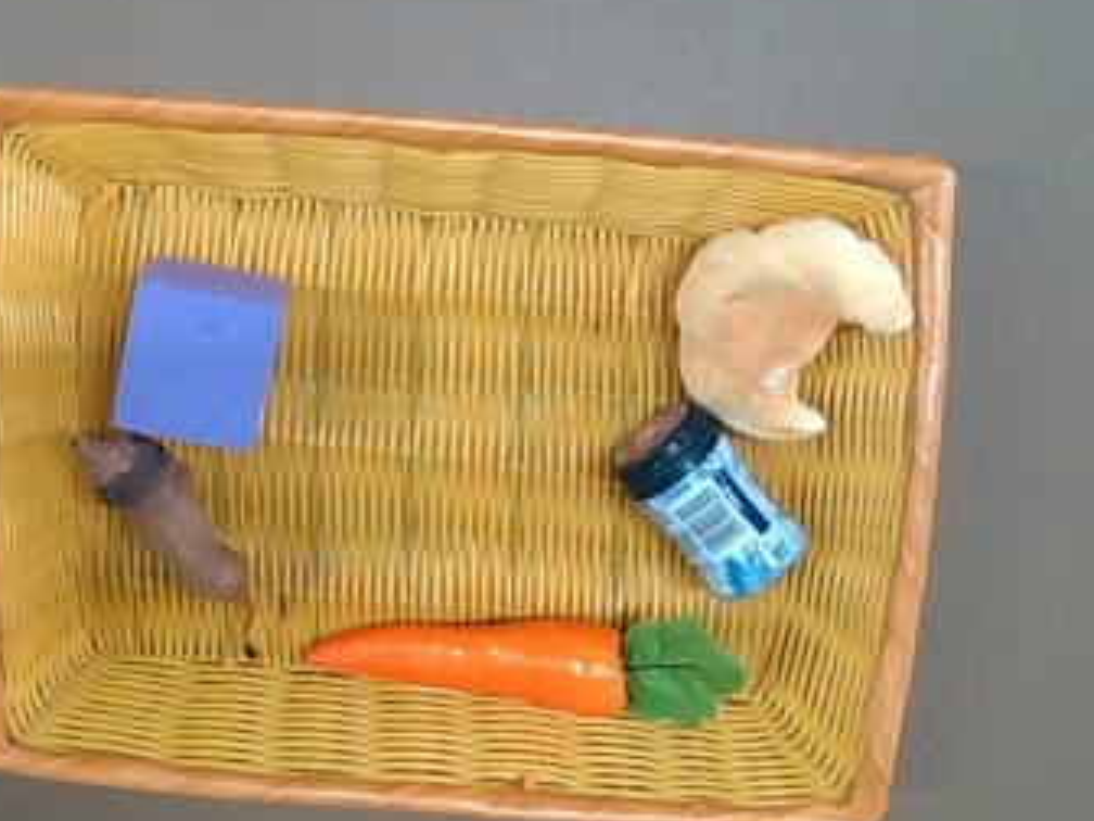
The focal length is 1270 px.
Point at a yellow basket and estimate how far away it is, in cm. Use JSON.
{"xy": [480, 272], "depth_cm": 55.8}
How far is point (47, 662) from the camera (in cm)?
55.8
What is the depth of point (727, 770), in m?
0.558
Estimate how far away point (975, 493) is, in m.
0.576
